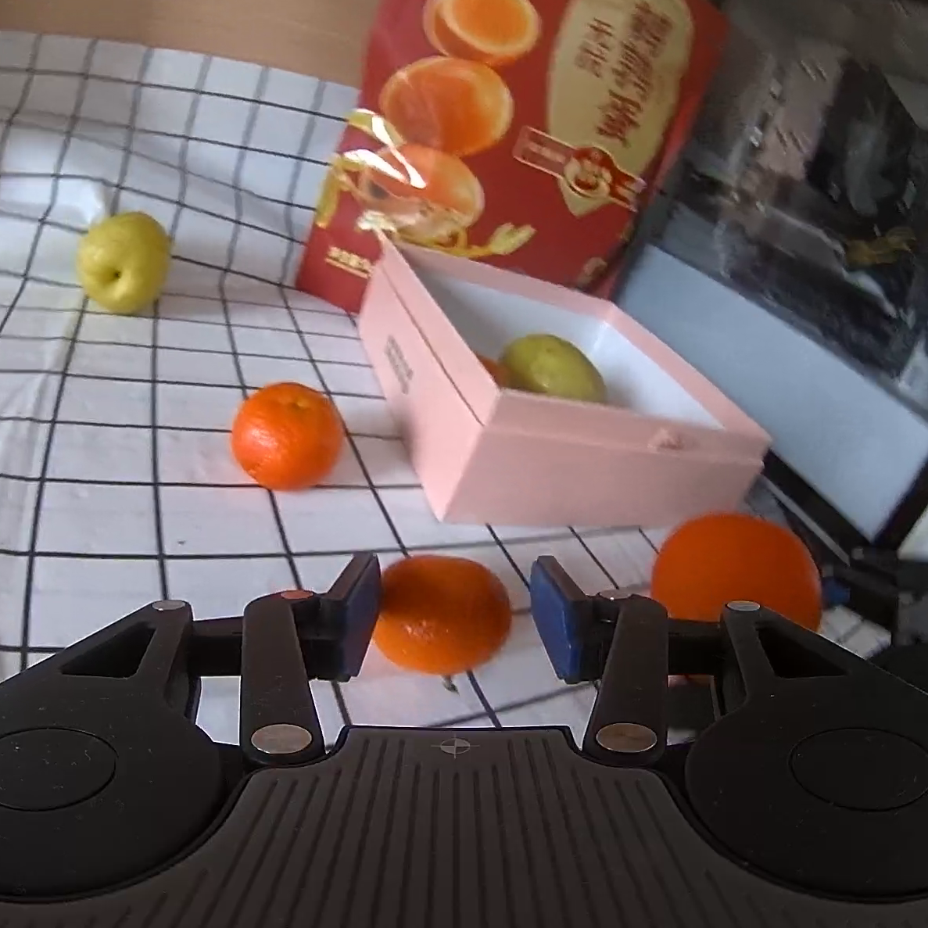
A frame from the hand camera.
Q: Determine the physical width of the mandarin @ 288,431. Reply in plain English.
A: Close to 4.4 cm.
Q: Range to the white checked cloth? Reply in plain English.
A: Maybe 18.2 cm.
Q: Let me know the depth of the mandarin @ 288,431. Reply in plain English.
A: Around 21.9 cm.
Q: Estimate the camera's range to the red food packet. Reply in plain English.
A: 35.0 cm or so.
